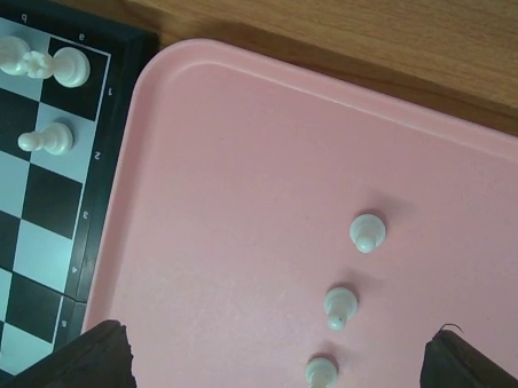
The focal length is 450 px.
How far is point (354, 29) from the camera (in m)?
0.19
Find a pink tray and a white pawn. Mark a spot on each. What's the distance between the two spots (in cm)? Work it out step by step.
Pink tray: at (253, 159), depth ≈ 21.1 cm
White pawn: at (54, 139), depth ≈ 21.2 cm
Gap across the image ≈ 9.5 cm
Depth gap = 21.2 − 21.1 = 0.1 cm
Straight-line distance = √(gap across the image² + depth gap²) = √(9.5² + 0.1²) = 9.5 cm
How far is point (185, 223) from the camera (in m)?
0.23
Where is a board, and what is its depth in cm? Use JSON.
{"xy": [6, 221], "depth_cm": 23.6}
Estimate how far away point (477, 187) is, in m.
0.19
